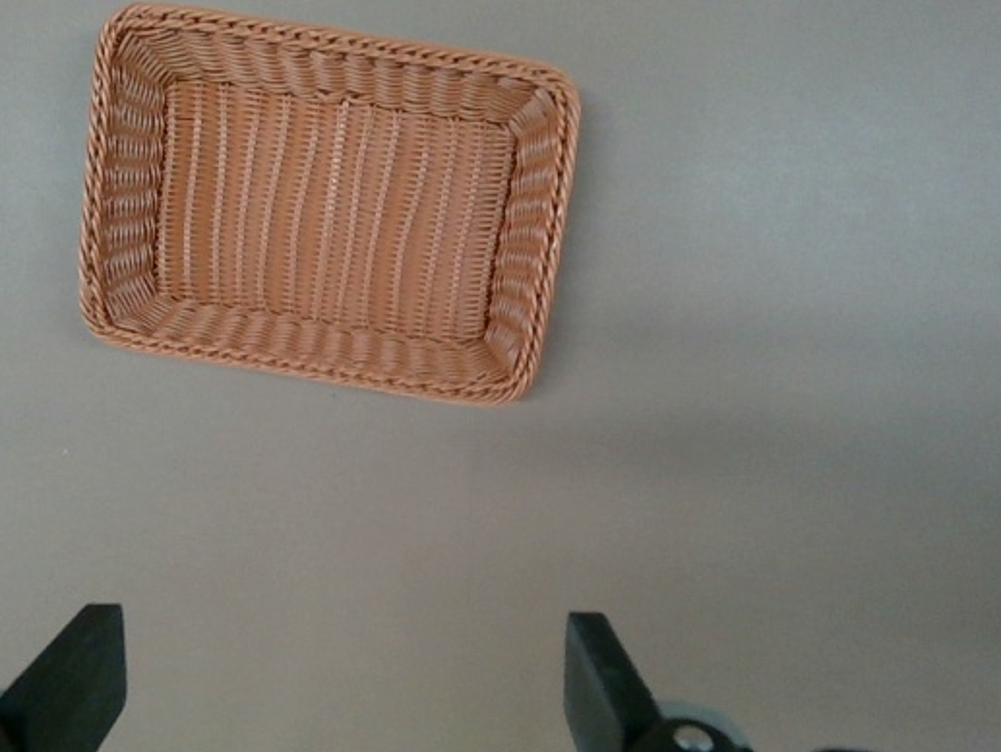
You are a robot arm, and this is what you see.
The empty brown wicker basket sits 52.0cm from the camera.
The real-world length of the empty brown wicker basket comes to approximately 34.6cm.
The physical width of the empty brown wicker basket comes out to 24.5cm.
